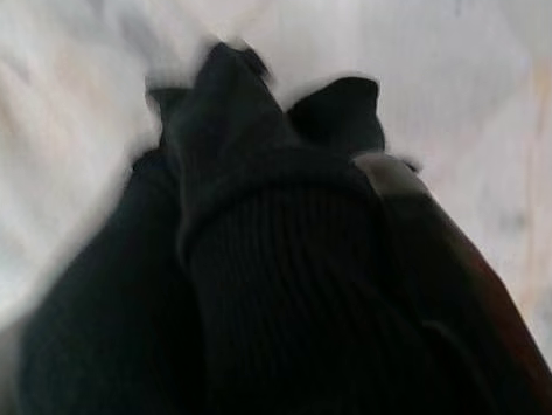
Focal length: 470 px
- Which is the more distant of pixel <0, 66> and pixel <304, 228>?
- Pixel <0, 66>
- I'd like the distance from the camera to pixel <56, 166>. A rough figure will do.
- 631 millimeters
- What depth does the camera see pixel <79, 139> at? A rough figure will do.
- 621 millimeters
- Depth reading at pixel <249, 269>? A rough figure will do.
- 63 millimeters
- Report the depth value at pixel <298, 195>. A rough figure will do.
- 65 millimeters
- What's the range from the camera to pixel <209, 11>? A rough figure will do.
- 577 millimeters
- How far is pixel <79, 139> from pixel <209, 11>? A rough figure will do.
- 236 millimeters
- Please estimate how far pixel <0, 66> lies from pixel <298, 195>. A rough figure will do.
- 675 millimeters
